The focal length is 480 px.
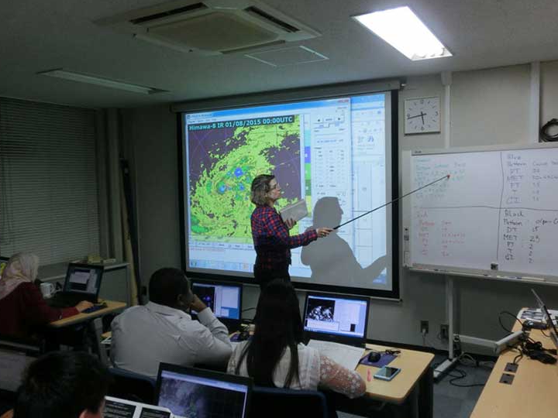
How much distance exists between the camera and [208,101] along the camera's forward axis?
531 cm

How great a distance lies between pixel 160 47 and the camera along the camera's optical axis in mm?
3191

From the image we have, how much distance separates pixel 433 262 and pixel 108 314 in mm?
2835

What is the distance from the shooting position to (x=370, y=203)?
4.49m

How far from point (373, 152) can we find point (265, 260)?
1.48m

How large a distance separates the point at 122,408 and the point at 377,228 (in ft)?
11.1

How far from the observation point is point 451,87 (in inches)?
164

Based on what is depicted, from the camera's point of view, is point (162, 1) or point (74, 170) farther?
point (74, 170)

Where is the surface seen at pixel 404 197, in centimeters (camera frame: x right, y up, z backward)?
(113, 11, -427)

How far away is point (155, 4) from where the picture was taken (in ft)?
7.91

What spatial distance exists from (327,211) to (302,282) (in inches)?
30.9

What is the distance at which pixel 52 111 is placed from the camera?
18.0 feet

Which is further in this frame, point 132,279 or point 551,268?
point 132,279

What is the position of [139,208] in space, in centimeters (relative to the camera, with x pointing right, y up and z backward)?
(-178, 0, -606)

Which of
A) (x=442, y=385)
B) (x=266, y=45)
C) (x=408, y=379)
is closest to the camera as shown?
(x=408, y=379)

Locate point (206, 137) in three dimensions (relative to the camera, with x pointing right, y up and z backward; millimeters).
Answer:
(-820, 810, -5380)

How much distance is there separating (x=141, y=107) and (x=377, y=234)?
132 inches

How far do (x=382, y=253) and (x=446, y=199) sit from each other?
32.0 inches

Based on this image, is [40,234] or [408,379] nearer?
[408,379]

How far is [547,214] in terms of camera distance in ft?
11.8

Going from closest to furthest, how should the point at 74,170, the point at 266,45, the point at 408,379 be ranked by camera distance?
the point at 408,379 → the point at 266,45 → the point at 74,170

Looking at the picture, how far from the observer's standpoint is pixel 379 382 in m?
2.19

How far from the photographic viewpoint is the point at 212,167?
5.34 meters
